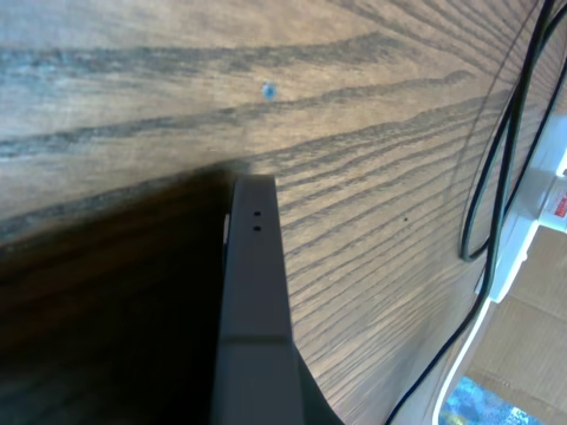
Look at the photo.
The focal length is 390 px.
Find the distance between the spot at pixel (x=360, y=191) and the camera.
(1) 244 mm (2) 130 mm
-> 2
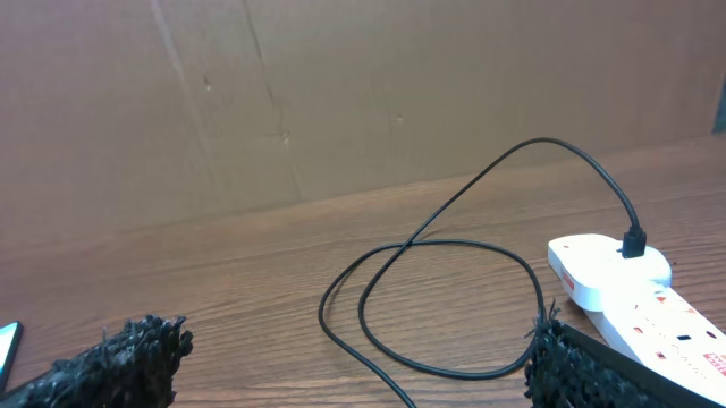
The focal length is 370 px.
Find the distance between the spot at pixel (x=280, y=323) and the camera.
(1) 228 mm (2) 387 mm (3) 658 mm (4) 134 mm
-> 2
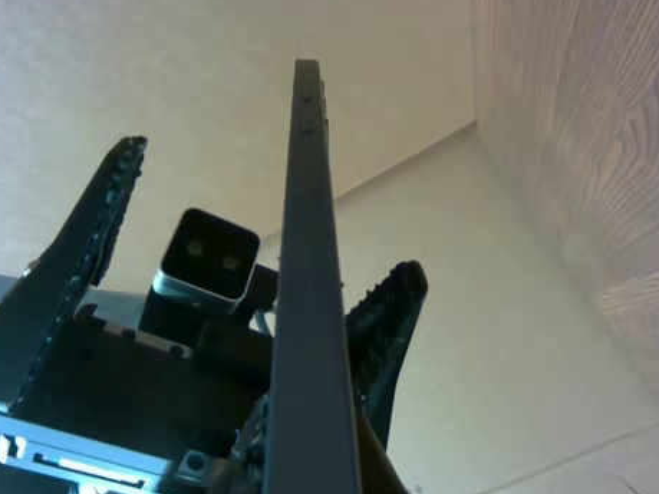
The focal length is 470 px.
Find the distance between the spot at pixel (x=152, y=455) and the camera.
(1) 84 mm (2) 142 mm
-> 2
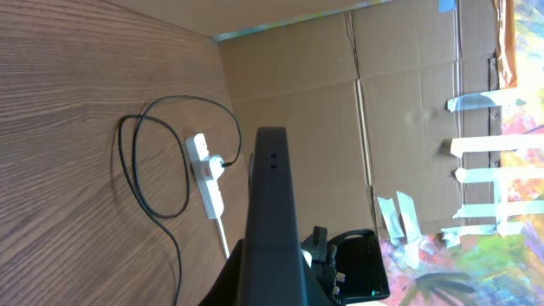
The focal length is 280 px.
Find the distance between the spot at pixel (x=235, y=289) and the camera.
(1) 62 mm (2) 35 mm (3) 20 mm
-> 1
